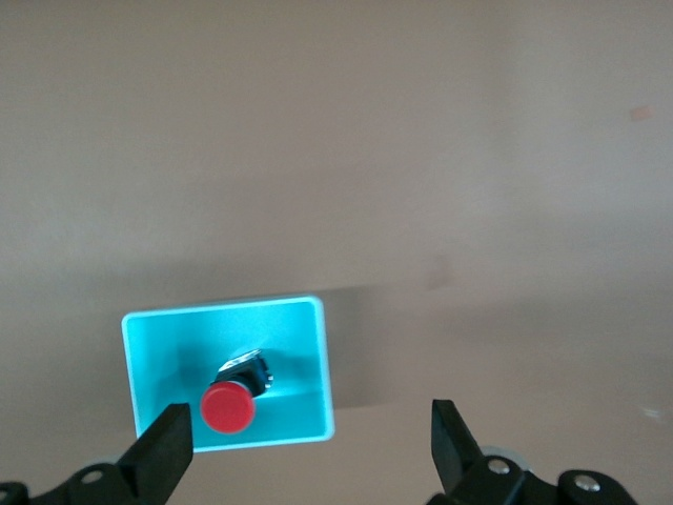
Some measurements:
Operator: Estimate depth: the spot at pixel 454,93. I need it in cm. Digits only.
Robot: 35.1
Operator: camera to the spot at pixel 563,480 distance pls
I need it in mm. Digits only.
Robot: 98
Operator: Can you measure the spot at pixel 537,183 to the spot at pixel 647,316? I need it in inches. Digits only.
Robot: 6.3
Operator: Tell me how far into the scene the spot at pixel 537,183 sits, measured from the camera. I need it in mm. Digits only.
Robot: 359
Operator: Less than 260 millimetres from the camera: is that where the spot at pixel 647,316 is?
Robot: no
